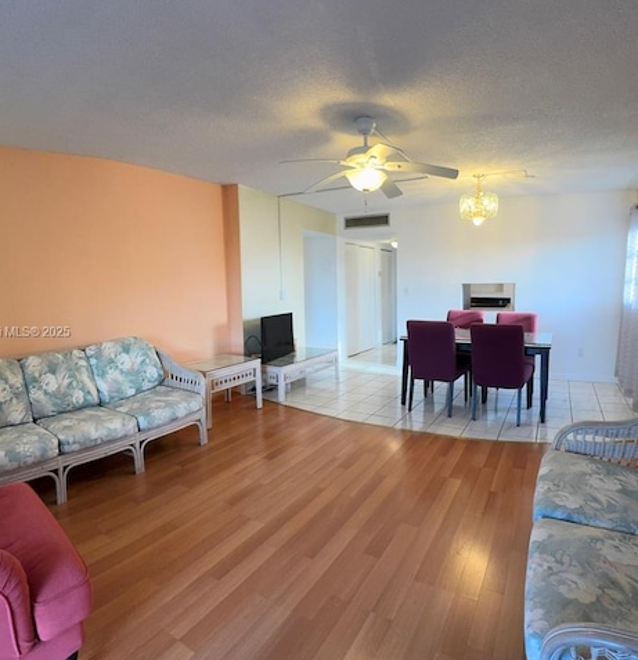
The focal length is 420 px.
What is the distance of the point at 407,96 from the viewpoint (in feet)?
7.80

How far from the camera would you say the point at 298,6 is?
1.61 m

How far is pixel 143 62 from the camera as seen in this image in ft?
6.65

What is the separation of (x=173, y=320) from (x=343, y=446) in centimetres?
227

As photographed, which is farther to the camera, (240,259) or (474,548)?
(240,259)

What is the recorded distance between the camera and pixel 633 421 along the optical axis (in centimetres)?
210

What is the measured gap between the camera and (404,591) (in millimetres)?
1869

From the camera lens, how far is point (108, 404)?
3.35 m

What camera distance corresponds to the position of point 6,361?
3.08 metres

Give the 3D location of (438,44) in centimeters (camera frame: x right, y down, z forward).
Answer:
(54, -128, 187)

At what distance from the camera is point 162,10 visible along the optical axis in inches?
64.3

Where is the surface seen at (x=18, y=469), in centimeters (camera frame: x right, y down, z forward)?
(-179, 84, 253)

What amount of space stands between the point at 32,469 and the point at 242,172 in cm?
311

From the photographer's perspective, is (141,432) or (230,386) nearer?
(141,432)

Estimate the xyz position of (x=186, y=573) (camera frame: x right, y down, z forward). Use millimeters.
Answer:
(-642, 1181, 2027)

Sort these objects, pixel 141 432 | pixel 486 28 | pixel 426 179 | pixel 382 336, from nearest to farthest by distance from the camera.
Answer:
pixel 486 28
pixel 141 432
pixel 426 179
pixel 382 336

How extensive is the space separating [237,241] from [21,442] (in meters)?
3.03

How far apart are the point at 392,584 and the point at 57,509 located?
2.11 m

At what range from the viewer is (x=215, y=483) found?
2.93 meters

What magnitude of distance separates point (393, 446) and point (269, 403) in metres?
1.82

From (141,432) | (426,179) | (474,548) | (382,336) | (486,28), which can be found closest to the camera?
(486,28)

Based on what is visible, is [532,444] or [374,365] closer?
[532,444]

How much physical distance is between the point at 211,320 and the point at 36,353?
6.02ft
